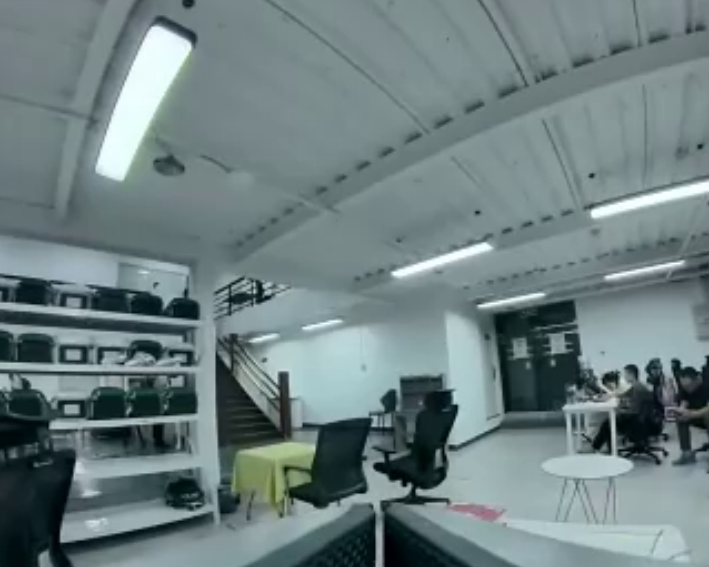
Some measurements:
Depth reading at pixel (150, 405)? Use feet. Approx. 8.2 feet
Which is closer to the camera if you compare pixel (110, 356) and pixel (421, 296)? Pixel (110, 356)
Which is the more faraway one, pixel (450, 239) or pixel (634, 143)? Pixel (450, 239)
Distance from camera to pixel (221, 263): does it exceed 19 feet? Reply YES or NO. NO
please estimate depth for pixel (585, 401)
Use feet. Approx. 12.1 feet
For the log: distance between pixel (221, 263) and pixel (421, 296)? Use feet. Approx. 9.9 feet
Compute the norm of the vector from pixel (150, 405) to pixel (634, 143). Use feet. Approx. 15.1 feet
